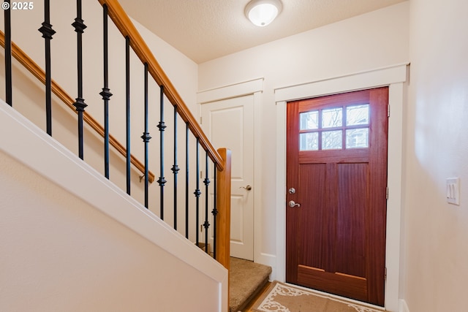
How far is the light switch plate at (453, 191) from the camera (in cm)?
94.4
